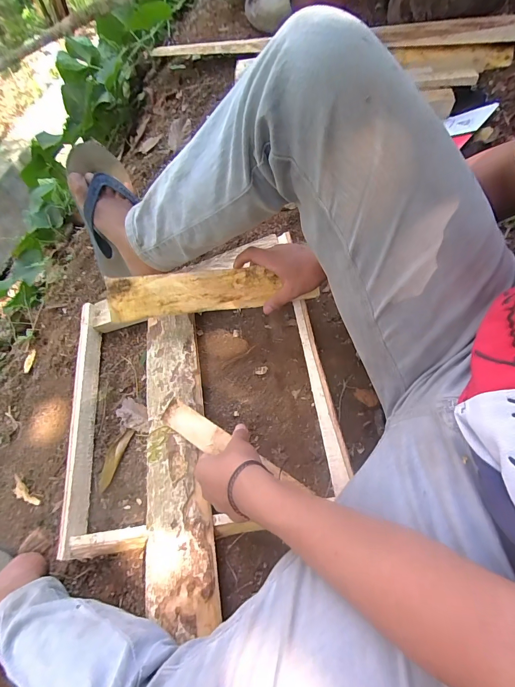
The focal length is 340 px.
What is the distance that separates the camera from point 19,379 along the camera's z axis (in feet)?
3.44

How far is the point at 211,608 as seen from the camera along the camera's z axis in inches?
15.28

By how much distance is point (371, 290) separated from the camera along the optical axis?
0.33m

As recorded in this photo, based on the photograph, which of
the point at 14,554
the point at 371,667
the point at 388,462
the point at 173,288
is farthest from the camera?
the point at 14,554

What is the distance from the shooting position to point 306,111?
0.27 m

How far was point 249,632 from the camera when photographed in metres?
0.28

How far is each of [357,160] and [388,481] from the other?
11.25 inches

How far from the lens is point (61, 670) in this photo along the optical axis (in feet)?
1.12

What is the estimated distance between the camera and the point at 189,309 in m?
0.52

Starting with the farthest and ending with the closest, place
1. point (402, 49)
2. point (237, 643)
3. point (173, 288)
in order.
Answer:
point (402, 49), point (173, 288), point (237, 643)

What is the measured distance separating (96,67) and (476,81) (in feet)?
3.84

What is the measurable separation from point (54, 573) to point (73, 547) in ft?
0.32

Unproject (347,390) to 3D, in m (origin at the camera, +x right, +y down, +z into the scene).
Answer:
(0.132, 0.070, 0.503)

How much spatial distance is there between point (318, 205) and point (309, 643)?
357mm

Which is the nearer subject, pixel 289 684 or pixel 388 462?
pixel 289 684

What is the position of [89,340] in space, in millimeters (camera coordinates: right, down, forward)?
(-326, -6, 664)

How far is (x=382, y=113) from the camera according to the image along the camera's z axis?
0.846ft

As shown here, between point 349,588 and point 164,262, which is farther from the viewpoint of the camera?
point 164,262

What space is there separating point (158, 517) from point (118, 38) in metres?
1.55

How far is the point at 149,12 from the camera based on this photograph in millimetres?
1129

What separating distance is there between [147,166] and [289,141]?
78.4 centimetres

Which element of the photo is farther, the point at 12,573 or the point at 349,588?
the point at 12,573

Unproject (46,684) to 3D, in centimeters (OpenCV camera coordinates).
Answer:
(-21.5, 34.9, 34.9)
